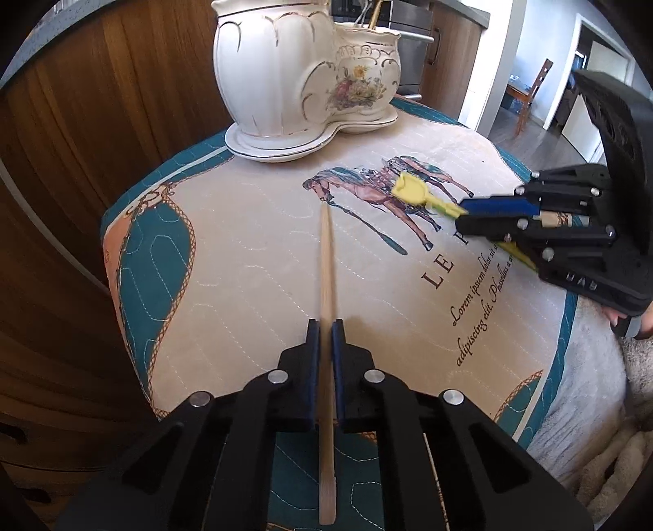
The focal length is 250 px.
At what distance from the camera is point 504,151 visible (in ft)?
0.801

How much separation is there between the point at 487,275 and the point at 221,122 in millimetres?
488

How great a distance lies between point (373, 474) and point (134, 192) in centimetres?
28.6

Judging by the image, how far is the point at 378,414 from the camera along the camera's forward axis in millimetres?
65

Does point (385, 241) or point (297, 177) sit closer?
point (385, 241)

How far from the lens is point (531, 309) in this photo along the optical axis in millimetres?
135

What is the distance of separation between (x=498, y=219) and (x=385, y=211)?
0.082 metres

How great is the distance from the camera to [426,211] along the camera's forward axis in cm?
17.9

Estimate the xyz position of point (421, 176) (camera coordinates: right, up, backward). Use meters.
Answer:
(0.089, 0.083, -0.203)

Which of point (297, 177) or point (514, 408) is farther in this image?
point (297, 177)

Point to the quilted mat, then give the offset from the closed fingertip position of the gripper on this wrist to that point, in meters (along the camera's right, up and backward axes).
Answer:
(252, 253), offset (-0.044, 0.044, -0.025)

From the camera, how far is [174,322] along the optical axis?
0.413 ft

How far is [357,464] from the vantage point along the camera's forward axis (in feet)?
0.304

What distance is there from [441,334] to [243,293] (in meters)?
0.116

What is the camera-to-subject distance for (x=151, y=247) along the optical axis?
0.151 meters

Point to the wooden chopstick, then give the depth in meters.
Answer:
(325, 261), 0.153 meters

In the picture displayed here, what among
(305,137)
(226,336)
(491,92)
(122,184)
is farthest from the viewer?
(491,92)

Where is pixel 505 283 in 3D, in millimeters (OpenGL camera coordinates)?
(132, -11, -146)

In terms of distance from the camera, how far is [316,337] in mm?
107
